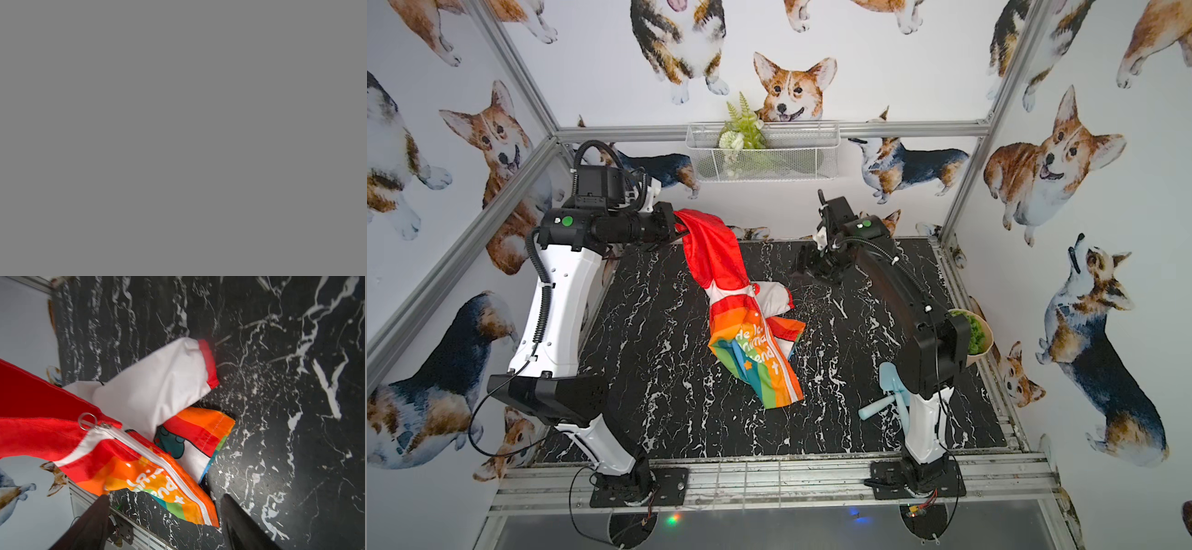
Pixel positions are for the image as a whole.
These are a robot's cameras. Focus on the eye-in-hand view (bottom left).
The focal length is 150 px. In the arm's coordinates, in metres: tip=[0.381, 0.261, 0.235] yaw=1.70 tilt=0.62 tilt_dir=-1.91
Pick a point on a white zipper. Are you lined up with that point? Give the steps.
White zipper: at (160, 461)
Spot straight below the gripper: (230, 425)
Gap right in the image ≈ -0.072 m
Gap up in the image ≈ -0.037 m
Image right, in the arm's axes = (cos(yaw), sin(yaw)) = (cos(1.70), sin(1.70)) = (-0.129, 0.992)
Image up, in the arm's axes = (-sin(yaw), cos(yaw)) = (-0.992, -0.129)
Move = gap right × image right + gap up × image up = -0.072 × (-0.129, 0.992) + (-0.037) × (-0.992, -0.129) = (0.046, -0.067) m
Target = tip + move = (0.381, 0.261) + (0.046, -0.067) = (0.427, 0.194) m
Length of the move = √(0.046² + (-0.067)²) = 0.081 m
Lined up (within 0.02 m)? 0.081 ≥ 0.02, so no
